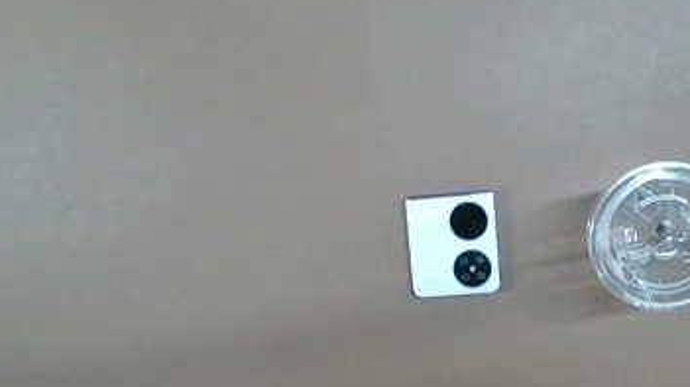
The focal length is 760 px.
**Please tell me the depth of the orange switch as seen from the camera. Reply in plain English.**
I don't see the orange switch anywhere in the frame.

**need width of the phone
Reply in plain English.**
I'd say 3.0 in.

